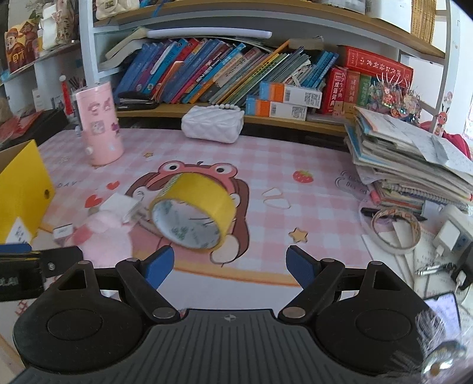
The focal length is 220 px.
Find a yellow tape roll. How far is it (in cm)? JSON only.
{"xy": [178, 212], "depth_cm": 28.3}
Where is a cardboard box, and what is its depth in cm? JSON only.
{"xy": [278, 92], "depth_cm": 45.3}
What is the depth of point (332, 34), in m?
0.456
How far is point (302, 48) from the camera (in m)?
0.430
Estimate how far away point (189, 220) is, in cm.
28.7
